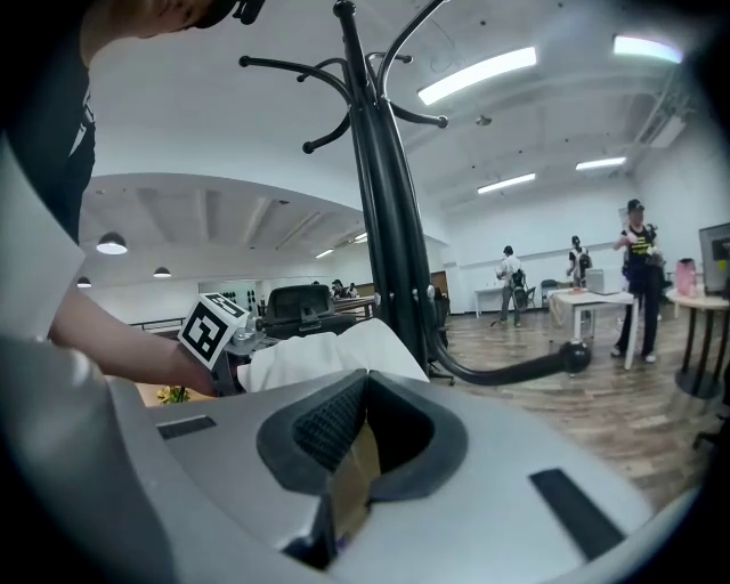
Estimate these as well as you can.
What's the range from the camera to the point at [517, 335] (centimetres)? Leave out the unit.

233.9

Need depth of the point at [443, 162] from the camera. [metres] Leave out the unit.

2.793

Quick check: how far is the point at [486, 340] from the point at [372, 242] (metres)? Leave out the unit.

3.222

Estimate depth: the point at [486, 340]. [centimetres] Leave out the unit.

251.8

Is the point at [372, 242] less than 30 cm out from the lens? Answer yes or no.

yes

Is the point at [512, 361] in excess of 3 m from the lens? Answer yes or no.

no

